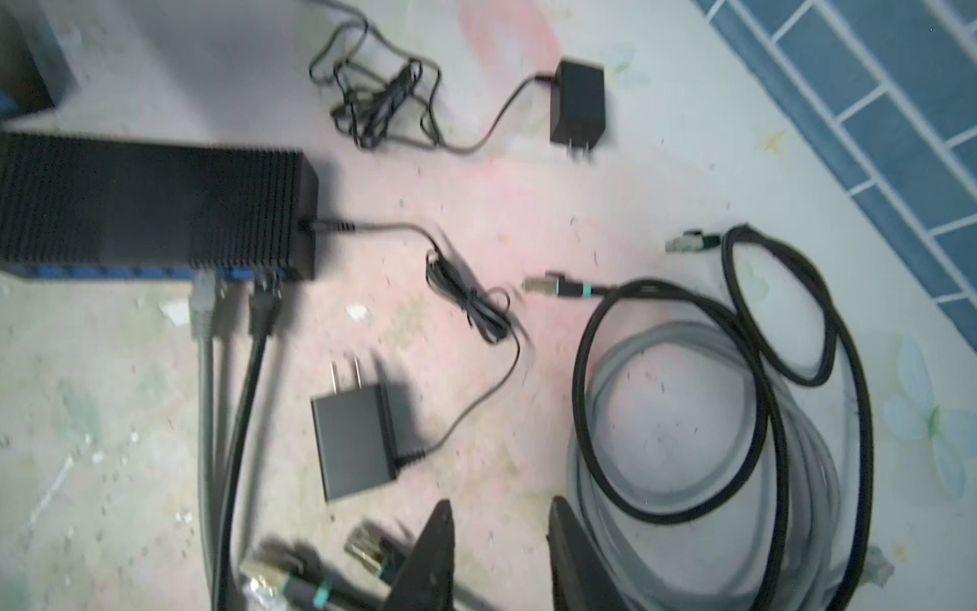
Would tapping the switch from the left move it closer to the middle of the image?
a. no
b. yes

b. yes

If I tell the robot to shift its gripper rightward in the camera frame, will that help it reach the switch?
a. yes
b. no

b. no

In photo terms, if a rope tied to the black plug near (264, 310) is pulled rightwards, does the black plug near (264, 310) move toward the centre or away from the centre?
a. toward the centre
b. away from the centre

a. toward the centre

